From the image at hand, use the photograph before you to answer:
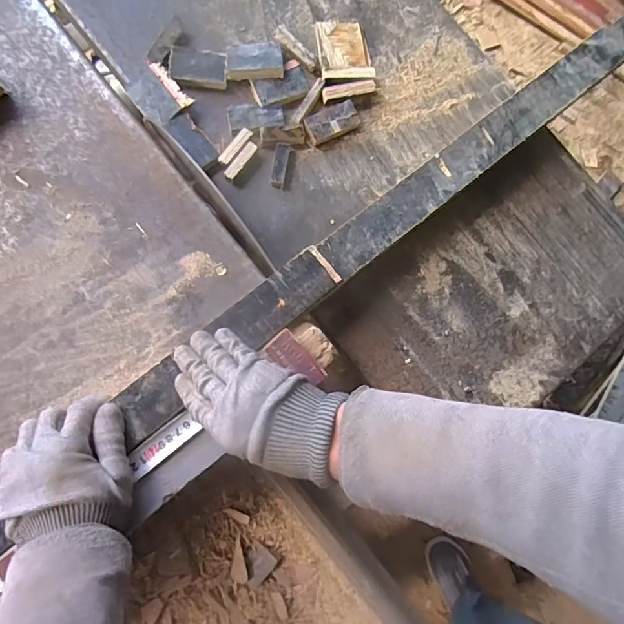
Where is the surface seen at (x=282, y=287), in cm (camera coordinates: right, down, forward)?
(-3.0, -2.5, 46.5)

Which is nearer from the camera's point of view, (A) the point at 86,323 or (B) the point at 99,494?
(B) the point at 99,494

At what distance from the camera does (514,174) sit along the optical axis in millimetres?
570

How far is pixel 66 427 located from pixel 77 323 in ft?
0.435

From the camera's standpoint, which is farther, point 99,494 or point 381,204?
point 381,204

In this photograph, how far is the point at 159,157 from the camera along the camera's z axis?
0.517 meters

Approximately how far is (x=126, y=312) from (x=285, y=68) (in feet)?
1.113

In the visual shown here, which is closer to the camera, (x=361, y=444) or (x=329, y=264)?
(x=361, y=444)

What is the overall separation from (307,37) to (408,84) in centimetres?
13.6

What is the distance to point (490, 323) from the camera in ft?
1.778

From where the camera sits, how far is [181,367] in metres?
0.434

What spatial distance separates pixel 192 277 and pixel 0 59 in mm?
320

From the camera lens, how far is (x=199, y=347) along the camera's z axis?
1.429 ft

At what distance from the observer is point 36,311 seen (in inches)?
19.18

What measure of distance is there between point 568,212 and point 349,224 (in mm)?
291

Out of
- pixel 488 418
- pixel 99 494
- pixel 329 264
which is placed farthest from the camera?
pixel 329 264

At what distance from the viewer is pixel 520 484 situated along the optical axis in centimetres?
27.7

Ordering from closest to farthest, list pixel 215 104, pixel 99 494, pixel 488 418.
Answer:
pixel 488 418 → pixel 99 494 → pixel 215 104

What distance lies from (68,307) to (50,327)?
28 mm

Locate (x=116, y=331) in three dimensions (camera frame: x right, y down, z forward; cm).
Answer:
(-21.1, 2.1, 49.5)

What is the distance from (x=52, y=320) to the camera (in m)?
0.489

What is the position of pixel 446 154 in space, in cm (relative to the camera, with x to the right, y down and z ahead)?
(15.0, -17.6, 51.1)

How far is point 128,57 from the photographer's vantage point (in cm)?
52.3
